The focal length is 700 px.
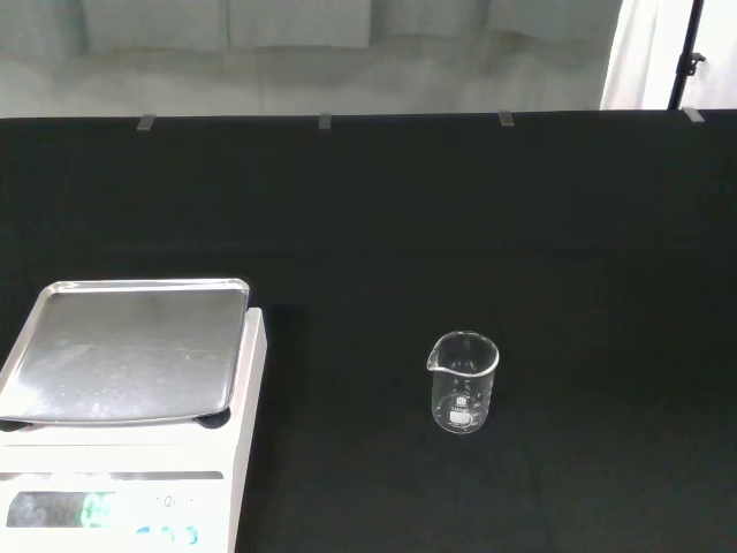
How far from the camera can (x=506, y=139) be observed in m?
0.986

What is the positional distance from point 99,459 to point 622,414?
16.97 inches

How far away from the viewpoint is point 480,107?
1359 mm

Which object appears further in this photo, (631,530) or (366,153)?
(366,153)

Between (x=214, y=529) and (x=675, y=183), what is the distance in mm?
702

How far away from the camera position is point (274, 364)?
2.195 ft

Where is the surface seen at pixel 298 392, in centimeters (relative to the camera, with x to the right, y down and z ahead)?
(-6.7, 10.5, 64.3)

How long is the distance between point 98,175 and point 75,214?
89 mm

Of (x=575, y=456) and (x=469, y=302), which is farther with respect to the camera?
(x=469, y=302)

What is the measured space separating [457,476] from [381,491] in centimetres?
6.3

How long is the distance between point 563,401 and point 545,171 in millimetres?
390

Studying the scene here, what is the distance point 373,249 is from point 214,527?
386 mm

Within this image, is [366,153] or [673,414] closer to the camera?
[673,414]

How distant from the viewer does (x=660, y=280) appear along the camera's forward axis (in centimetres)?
75.5

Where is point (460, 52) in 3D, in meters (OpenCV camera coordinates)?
(0.161, -0.413, 1.293)

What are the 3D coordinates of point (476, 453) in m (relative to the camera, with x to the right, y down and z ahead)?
(0.087, 0.147, 0.591)

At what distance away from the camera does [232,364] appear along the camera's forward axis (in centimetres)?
57.2

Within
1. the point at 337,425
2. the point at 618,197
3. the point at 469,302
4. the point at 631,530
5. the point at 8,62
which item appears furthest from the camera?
the point at 8,62

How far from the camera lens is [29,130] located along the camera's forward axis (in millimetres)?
1022

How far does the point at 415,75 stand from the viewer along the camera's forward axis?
4.341ft

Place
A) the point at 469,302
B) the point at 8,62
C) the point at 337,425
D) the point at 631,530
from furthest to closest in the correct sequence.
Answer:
the point at 8,62, the point at 469,302, the point at 337,425, the point at 631,530

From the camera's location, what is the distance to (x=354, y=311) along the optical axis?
725mm

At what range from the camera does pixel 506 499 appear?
21.96 inches
